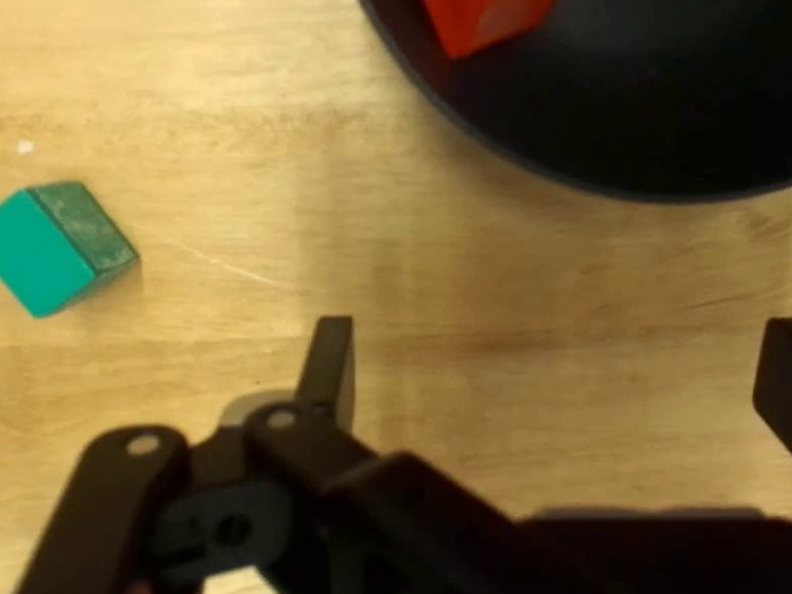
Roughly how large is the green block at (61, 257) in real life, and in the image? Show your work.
Real size ≈ 3.5 cm
Edge pixels: (13, 194), (89, 292)
Apparent size = √((89 - 13)² + (292 - 194)²) = 124 px
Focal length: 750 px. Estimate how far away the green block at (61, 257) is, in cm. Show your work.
Distance from the camera = focal length × real size / apparent size = 750 × 3.5 / 124 = 21.2 cm
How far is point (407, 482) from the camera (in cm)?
9.2
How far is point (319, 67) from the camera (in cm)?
23.7
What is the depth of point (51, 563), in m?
0.084
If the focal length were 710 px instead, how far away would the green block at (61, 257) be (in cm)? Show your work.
Distance from the camera = focal length × real size / apparent size = 710 × 3.5 / 124 = 20.0 cm
